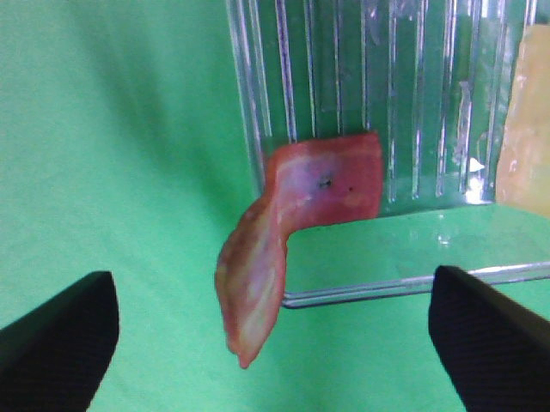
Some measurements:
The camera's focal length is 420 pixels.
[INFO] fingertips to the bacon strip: 7.4 cm
